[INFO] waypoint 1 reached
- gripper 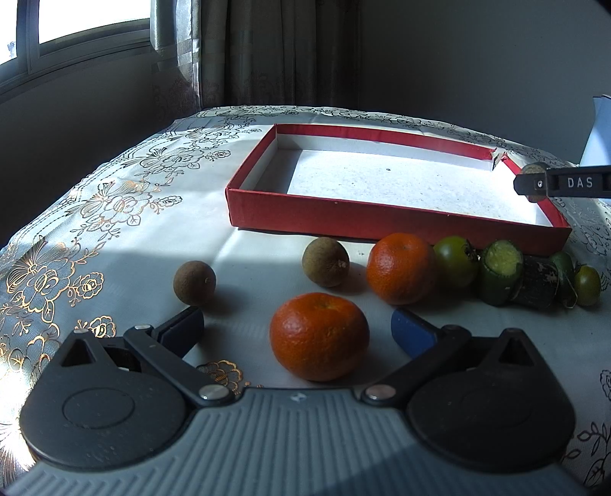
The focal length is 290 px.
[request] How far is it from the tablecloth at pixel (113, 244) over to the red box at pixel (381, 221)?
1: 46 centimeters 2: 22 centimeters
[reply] 2: 22 centimeters
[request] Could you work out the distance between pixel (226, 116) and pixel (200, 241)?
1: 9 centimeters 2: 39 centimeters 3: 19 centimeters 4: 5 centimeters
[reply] 2: 39 centimeters
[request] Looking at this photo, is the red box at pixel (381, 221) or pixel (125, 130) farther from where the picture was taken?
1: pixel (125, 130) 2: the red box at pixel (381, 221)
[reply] 1: pixel (125, 130)
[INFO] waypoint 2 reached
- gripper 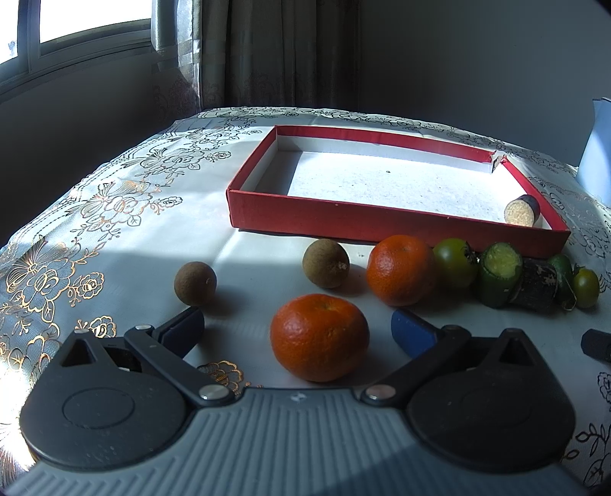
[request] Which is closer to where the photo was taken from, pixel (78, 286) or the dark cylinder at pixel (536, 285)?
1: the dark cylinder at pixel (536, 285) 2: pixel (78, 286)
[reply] 1: the dark cylinder at pixel (536, 285)
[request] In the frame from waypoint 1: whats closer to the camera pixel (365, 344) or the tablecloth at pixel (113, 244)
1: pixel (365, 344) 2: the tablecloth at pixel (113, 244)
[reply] 1: pixel (365, 344)
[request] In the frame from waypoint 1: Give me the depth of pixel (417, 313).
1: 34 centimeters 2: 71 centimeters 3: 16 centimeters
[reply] 3: 16 centimeters
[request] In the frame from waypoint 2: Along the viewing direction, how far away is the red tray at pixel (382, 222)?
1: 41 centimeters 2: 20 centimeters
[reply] 2: 20 centimeters
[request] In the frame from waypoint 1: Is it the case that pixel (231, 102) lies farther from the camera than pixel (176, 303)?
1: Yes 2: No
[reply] 1: Yes
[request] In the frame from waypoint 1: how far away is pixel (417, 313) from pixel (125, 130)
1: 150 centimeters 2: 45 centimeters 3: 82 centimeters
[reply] 3: 82 centimeters
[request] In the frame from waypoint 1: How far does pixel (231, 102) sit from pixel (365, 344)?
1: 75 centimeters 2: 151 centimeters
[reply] 1: 75 centimeters
